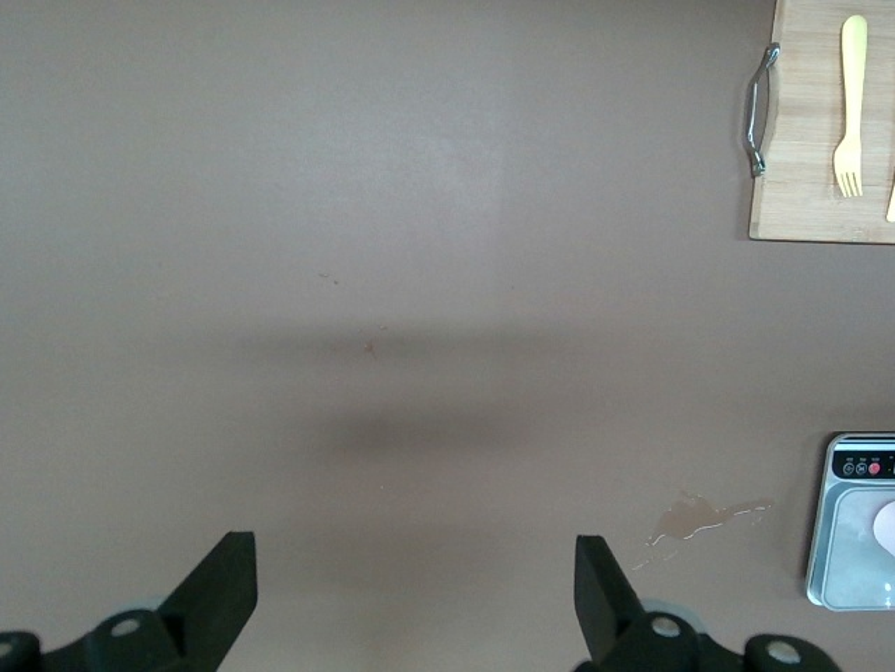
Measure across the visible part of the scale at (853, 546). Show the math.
Physical size ≈ 19.6 cm
Opposite edges: (850, 434), (850, 609)
Apparent size = 609 - 434 = 175 px
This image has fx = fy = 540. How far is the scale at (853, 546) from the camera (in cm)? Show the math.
Distance = focal length * physical size / apparent size = 540 * 19.6 / 175 = 60.5 cm
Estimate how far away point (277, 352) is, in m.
0.532
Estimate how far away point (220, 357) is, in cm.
52.9
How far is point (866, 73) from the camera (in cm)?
51.4
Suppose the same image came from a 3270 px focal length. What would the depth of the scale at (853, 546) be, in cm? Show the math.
Distance = focal length * physical size / apparent size = 3270 * 19.6 / 175 = 366.2 cm
